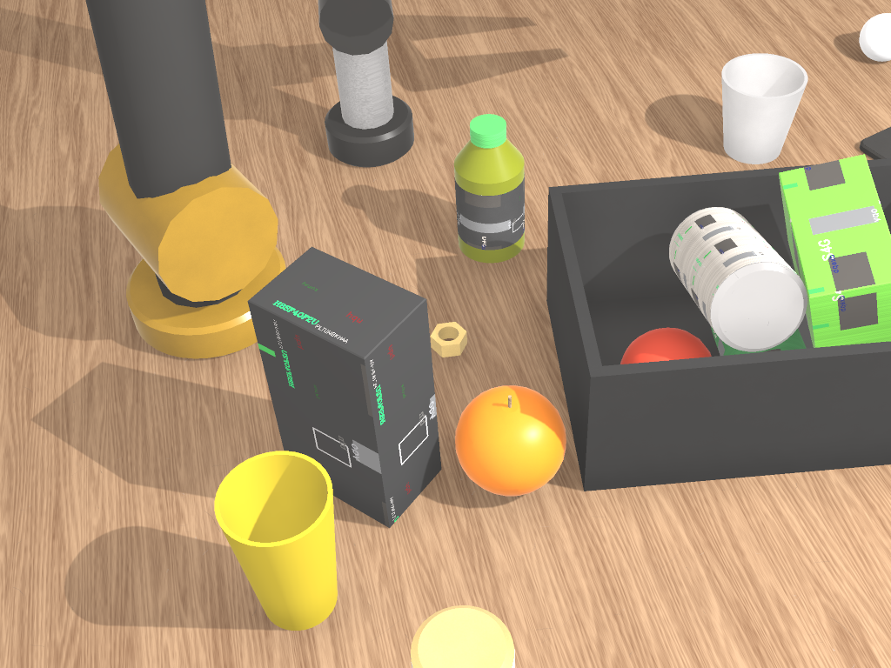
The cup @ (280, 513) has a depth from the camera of 72cm.
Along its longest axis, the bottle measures 13cm.
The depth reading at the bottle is 92cm.
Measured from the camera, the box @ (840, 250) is 74cm away.
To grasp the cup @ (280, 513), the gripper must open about 6cm.
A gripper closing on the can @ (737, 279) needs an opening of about 7cm.
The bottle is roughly 6cm across.
